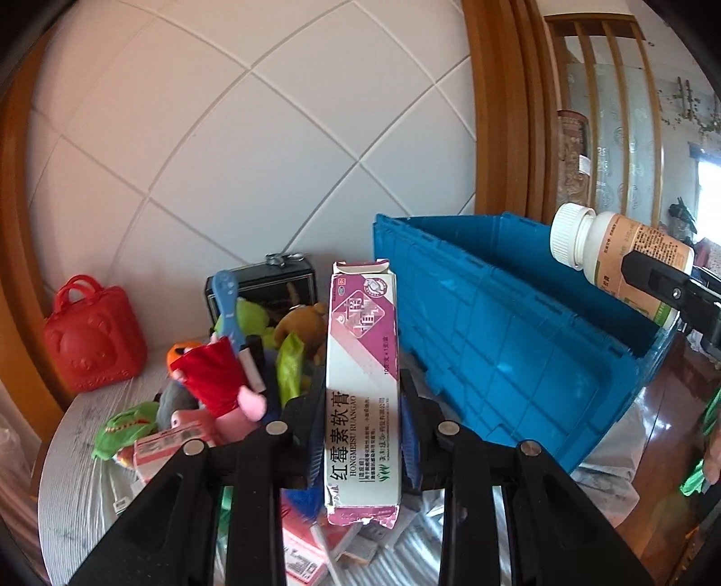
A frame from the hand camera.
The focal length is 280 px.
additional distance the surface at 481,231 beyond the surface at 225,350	31.6 cm
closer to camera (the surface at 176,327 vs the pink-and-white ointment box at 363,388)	The pink-and-white ointment box at 363,388
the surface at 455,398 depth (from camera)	35.3 cm
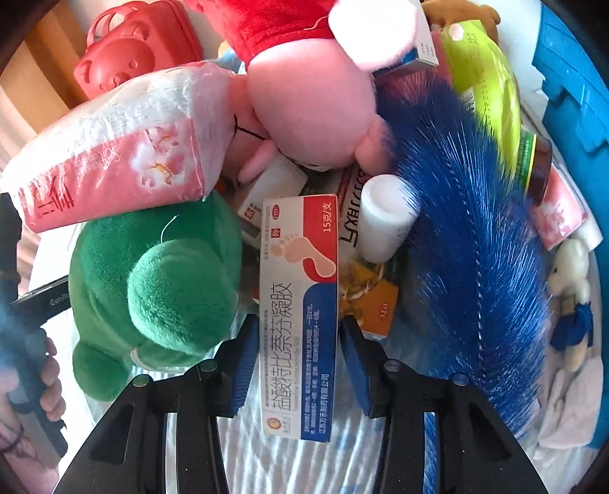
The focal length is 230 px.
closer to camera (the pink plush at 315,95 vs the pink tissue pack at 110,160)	The pink tissue pack
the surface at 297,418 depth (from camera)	9.7 cm
